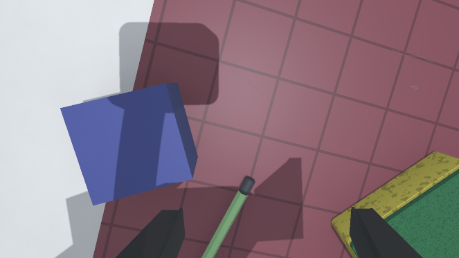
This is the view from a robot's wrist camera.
Looking at the gripper, is the cube at (131, 142) off to its left or its right?
Left.
Vertical offset of the cube at (131, 142) w.r.t. gripper axis, gripper frame. In centimeters, please.
1.9 cm up.
Straight-line distance, gripper fingertips to point (275, 93)? In centimeters, please.
10.7 cm.
Is the sponge at (437, 214) left or right of the gripper, and by how much? In centimeters, please.
10.7 cm to the right.
Does the TCP fall short of the sponge at (437, 214) after 12 cm along its heading? (Y/N)
N.
To aim straight at the pencil at (221, 233), how far up or down in the gripper's own frame should the gripper travel? In centimeters, please.
6.0 cm down.
Give the lateral move that would center the gripper on the pencil at (221, 233). In centimeters, please.
3.0 cm to the left.
